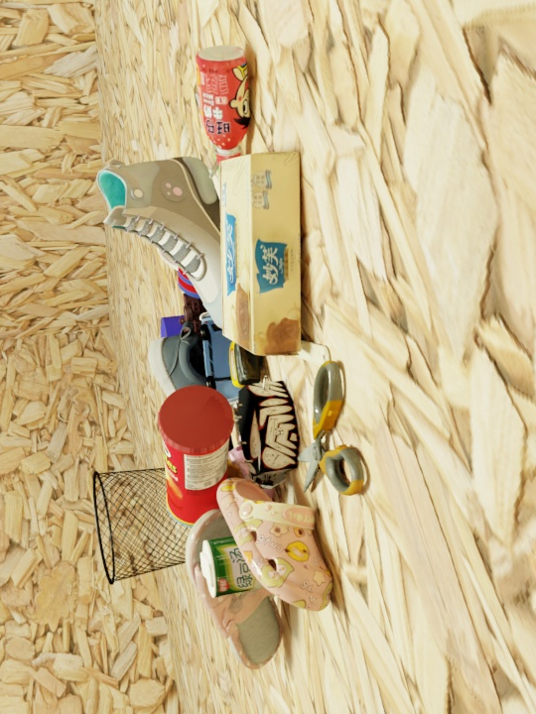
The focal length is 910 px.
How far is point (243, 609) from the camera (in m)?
1.16
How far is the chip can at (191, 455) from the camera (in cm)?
111.1
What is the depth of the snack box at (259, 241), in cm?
99.3
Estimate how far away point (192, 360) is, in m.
1.30
